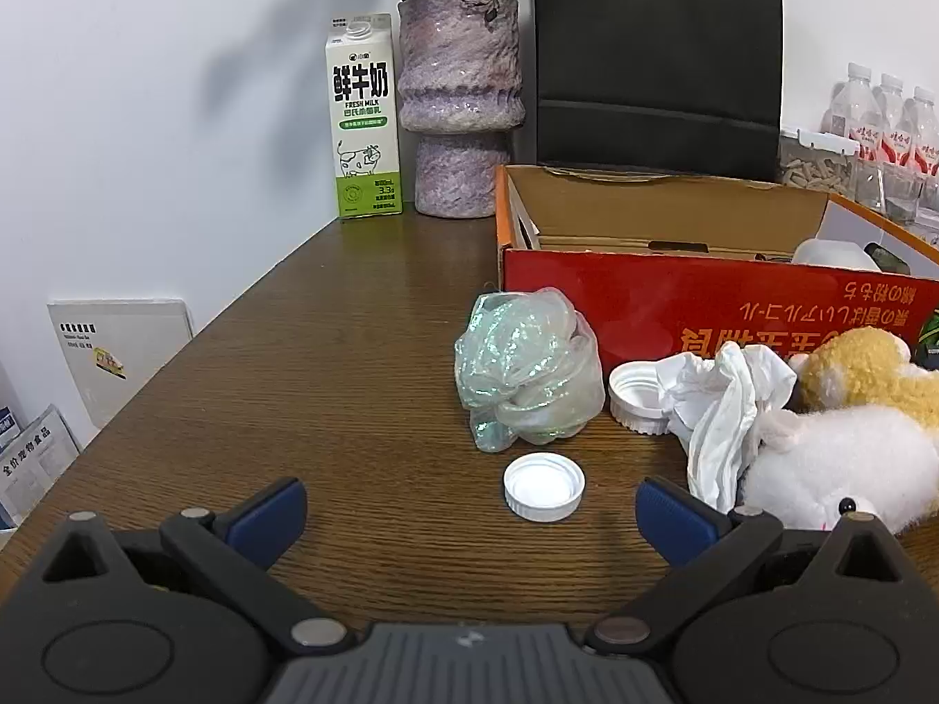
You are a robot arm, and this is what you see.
How wide does the hand have to open to take the white cap at 544,486? Report lengths in mm. 31
Guess how far the white cap at 544,486 is from the lens. Report lengths in mm. 188
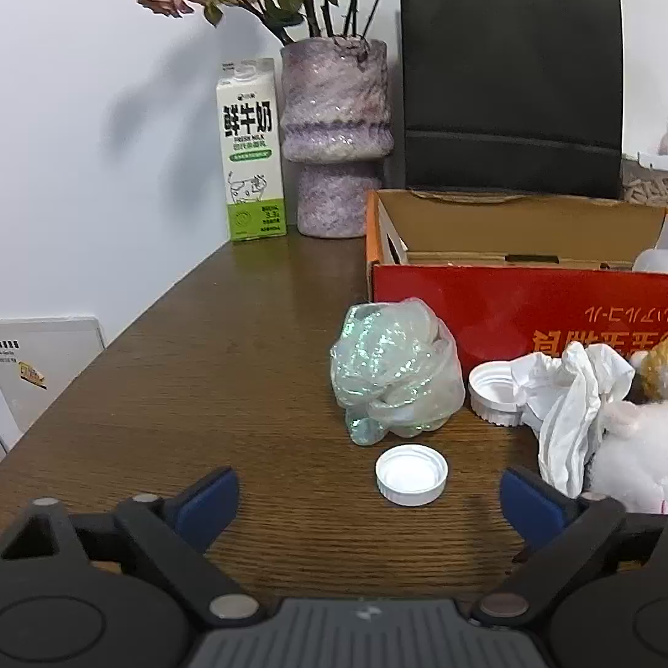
How wide does the hand have to open to take the crumpled iridescent plastic bag at 396,371? Report lengths in mm. 59
Guess how far the black paper bag at 510,87 is from the lens. Report lengths in mm. 438
